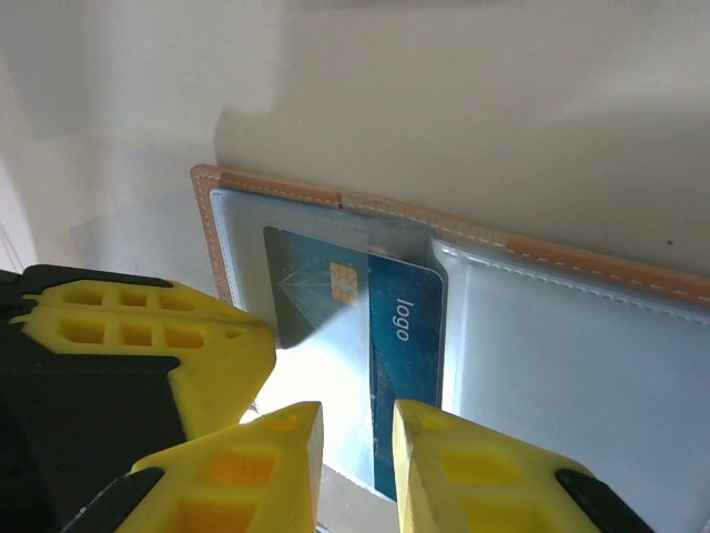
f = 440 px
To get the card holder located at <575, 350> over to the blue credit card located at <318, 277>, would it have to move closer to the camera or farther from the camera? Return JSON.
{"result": "farther"}
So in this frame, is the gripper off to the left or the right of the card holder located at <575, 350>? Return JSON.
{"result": "left"}
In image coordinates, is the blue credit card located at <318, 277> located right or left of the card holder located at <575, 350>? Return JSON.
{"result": "left"}
